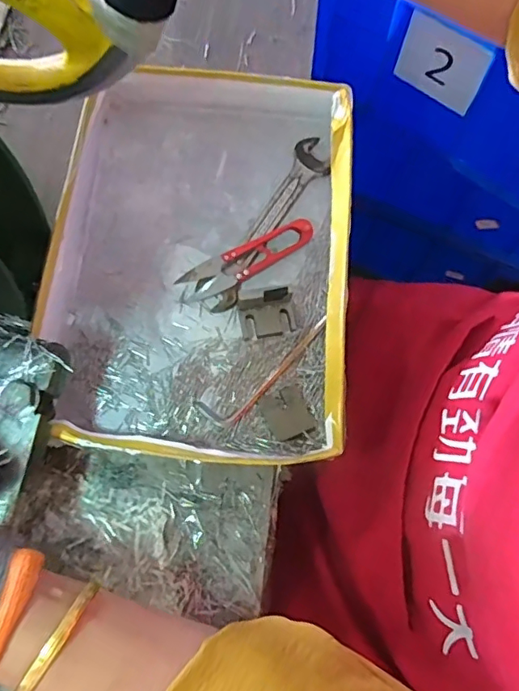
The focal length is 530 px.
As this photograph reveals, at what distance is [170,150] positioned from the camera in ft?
1.49

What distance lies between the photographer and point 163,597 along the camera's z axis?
0.35 m

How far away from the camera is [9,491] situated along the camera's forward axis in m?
0.30

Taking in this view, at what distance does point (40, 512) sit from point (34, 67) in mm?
285

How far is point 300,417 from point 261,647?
0.530 feet

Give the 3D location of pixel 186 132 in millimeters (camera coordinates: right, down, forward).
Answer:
(-63, -184, 459)

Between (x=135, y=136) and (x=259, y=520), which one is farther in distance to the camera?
(x=135, y=136)

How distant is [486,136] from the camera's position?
0.64 m

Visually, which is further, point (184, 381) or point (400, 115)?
point (400, 115)

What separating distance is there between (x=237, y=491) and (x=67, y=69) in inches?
11.52

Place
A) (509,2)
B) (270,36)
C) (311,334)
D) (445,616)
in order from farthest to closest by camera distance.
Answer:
(270,36)
(311,334)
(445,616)
(509,2)

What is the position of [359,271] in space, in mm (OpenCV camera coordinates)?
(232, -172, 1236)

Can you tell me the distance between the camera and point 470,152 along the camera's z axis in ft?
2.18

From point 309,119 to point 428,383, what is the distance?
0.25 meters

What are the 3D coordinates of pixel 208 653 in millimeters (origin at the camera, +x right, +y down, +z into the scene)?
(-24, 149, 257)

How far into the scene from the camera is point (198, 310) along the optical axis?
41.5 cm

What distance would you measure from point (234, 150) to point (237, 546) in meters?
0.32

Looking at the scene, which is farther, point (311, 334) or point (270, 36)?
point (270, 36)

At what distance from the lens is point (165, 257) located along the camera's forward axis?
427 mm

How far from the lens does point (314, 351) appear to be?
0.41 m

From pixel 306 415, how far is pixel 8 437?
7.79 inches

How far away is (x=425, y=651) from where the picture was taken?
0.35m

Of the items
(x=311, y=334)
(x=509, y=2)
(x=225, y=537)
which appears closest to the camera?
(x=509, y=2)
